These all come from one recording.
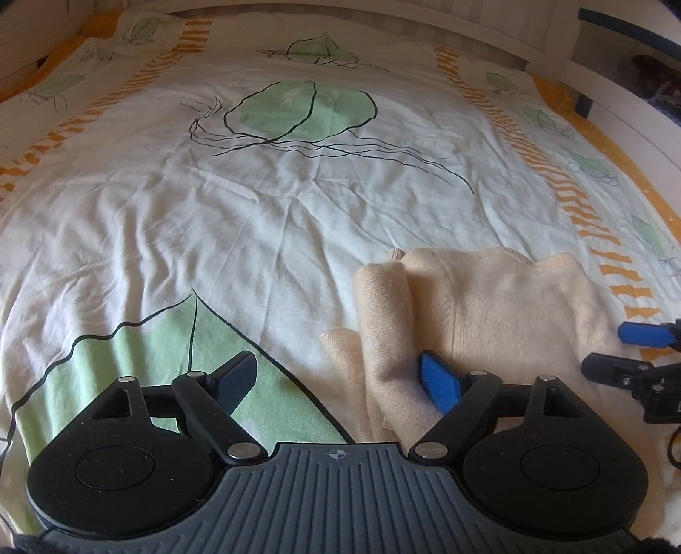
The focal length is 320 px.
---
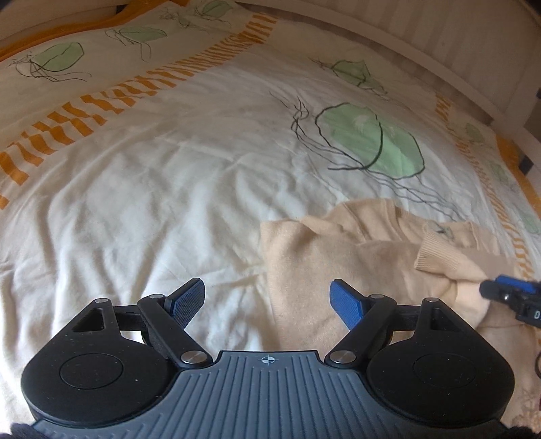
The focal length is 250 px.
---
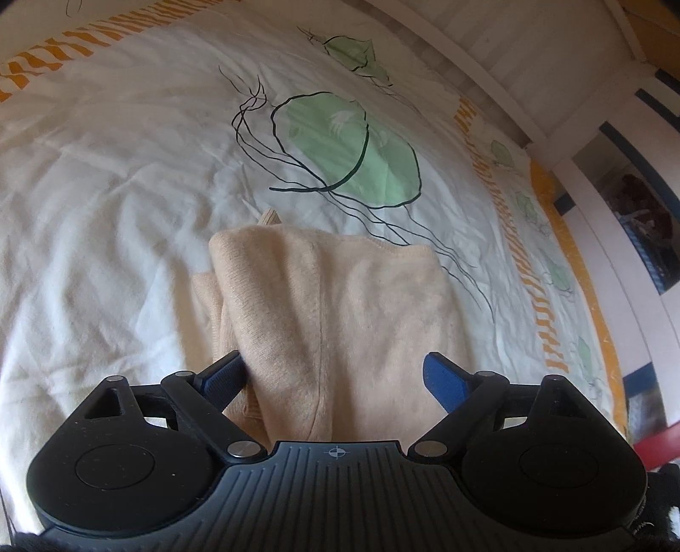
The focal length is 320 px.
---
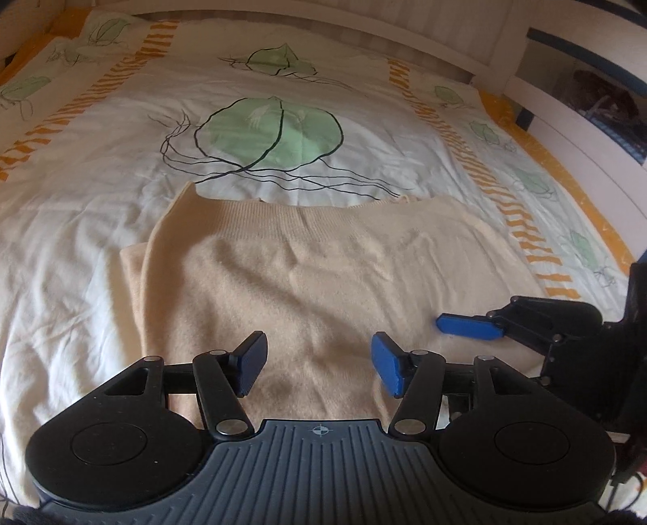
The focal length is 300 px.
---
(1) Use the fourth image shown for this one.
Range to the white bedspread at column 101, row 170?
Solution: 29.2 cm.
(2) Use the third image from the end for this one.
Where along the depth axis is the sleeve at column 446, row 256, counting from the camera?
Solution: 21.2 cm.
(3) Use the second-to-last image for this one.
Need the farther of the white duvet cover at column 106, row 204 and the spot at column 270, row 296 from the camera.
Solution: The white duvet cover at column 106, row 204.
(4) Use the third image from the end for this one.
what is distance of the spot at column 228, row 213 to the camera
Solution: 22.4 cm.
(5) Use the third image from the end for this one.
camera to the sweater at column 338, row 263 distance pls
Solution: 20.5 cm.
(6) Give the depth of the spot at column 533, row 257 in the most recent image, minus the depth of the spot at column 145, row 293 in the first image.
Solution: 17.8 cm.
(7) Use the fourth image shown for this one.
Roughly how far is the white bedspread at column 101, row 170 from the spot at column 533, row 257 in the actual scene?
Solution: 60.8 cm.
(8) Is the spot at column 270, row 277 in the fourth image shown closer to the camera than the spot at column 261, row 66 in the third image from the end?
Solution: Yep.
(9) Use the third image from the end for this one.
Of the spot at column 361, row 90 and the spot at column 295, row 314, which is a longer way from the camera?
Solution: The spot at column 361, row 90.
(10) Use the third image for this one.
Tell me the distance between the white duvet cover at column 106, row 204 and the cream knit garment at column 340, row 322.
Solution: 17.6 cm.
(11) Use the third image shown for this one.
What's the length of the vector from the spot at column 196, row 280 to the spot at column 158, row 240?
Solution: 4.1 cm.
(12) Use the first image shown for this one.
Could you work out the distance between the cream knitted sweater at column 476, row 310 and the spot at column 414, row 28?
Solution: 123.5 cm.
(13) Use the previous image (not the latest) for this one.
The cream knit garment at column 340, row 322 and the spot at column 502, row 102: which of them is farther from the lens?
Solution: The spot at column 502, row 102.
